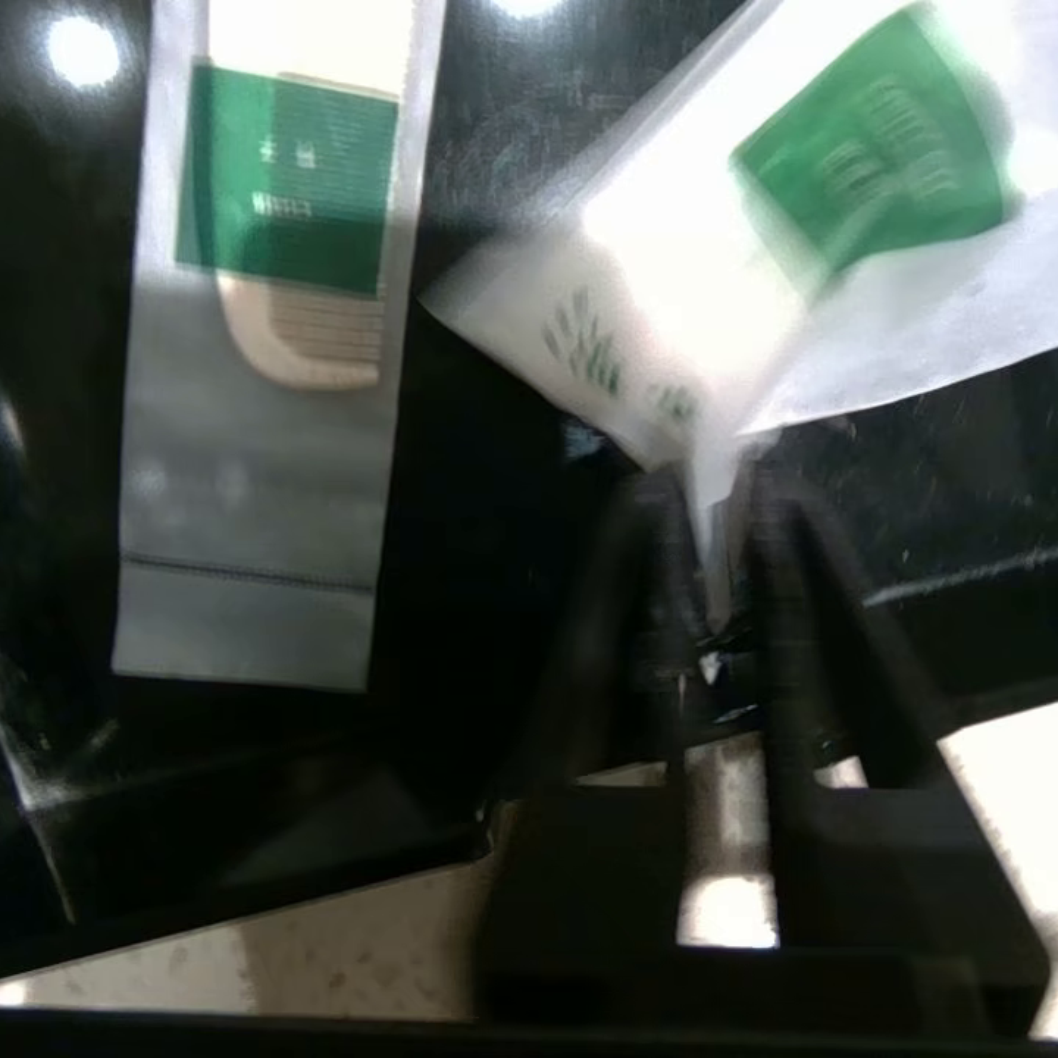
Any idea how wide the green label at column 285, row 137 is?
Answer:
I'd estimate 2.9 cm.
